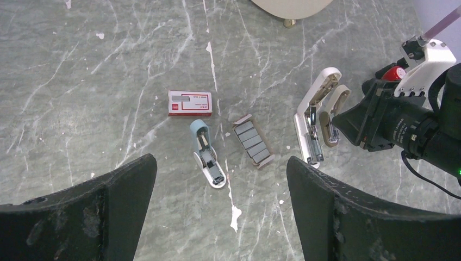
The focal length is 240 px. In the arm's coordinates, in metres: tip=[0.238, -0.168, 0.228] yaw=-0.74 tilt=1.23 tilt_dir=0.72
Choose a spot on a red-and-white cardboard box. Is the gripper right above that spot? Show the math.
Red-and-white cardboard box: pixel (189, 103)
Where the gripper would land: (181, 188)
Gap right in the picture ≈ 0.000 m
Gap up in the picture ≈ 0.129 m
Picture right, in the arm's axes = (cos(yaw), sin(yaw)) = (cos(-0.74), sin(-0.74)) = (0.738, -0.674)
Picture up, in the arm's axes = (-sin(yaw), cos(yaw)) = (0.674, 0.738)
Move = gap right * picture right + gap up * picture up = 0.000 * (0.738, -0.674) + 0.129 * (0.674, 0.738) = (0.087, 0.095) m
New position = tip + move = (0.238, -0.168) + (0.087, 0.095) = (0.325, -0.073) m
Distance to move = sqrt(0.087^2 + 0.095^2) = 0.129 m
Lined up (within 0.02 m)? 0.129 >= 0.02, so no
